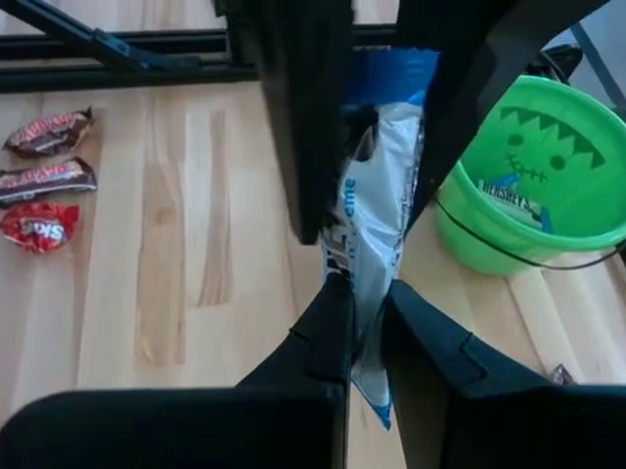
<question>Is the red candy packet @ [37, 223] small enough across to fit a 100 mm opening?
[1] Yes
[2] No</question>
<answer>[1] Yes</answer>
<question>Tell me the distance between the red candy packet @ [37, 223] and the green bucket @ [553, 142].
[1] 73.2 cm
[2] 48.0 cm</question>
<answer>[2] 48.0 cm</answer>
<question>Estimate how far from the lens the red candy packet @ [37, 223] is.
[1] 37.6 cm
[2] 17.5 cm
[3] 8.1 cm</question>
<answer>[1] 37.6 cm</answer>
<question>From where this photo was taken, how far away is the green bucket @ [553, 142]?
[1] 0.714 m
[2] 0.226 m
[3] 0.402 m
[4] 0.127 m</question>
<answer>[3] 0.402 m</answer>
